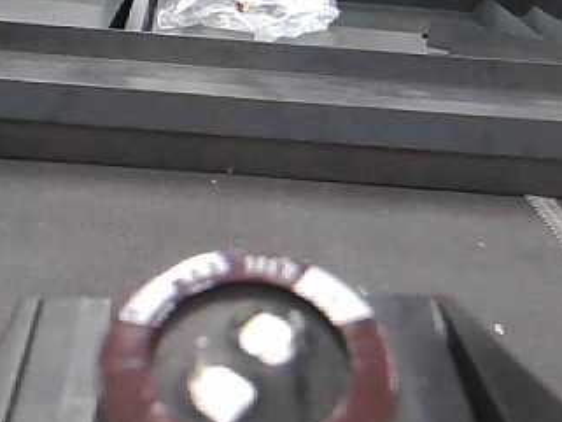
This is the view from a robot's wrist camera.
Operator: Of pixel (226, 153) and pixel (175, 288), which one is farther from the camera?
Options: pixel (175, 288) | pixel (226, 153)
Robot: pixel (226, 153)
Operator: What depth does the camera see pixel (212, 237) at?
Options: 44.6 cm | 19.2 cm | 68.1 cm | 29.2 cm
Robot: 68.1 cm
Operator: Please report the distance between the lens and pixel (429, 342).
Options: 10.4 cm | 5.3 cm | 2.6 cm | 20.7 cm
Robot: 10.4 cm
